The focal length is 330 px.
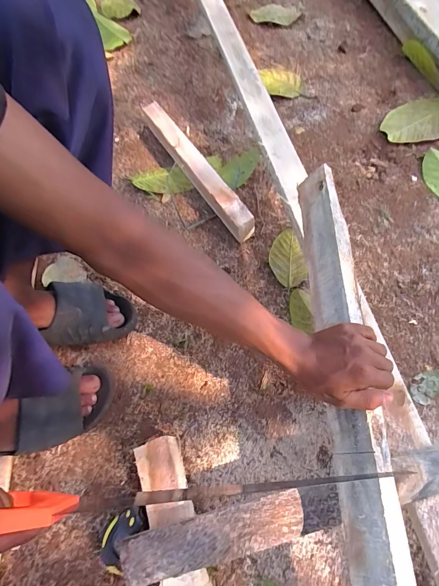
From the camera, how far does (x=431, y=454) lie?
0.39 meters

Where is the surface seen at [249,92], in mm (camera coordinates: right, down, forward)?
(72, -428, 786)

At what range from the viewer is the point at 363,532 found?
0.32 m

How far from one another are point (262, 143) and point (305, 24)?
0.67 meters

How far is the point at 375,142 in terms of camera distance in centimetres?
83.5

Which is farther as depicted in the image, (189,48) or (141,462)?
(189,48)

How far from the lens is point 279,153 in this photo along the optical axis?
2.289 ft

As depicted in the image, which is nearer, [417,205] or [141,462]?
[141,462]

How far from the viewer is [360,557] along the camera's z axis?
1.018ft

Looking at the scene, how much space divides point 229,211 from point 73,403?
444 mm

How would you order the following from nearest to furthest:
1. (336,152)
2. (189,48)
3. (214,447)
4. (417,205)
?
(214,447)
(417,205)
(336,152)
(189,48)

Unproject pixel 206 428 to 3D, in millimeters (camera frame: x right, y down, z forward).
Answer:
(-20, 225, 519)

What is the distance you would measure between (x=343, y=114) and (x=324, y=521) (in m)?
0.92

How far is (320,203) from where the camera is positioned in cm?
51.3

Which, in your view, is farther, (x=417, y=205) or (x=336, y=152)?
(x=336, y=152)

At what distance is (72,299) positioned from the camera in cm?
59.7

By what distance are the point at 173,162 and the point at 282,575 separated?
84.7cm

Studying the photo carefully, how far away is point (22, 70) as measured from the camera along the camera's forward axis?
331 mm

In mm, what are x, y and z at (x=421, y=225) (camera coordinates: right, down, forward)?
(433, -139, 692)

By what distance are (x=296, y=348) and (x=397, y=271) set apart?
0.38 meters

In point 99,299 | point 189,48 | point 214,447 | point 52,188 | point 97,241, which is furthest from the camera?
point 189,48

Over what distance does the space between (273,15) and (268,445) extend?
1.30 meters

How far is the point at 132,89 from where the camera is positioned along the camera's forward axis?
100.2 cm
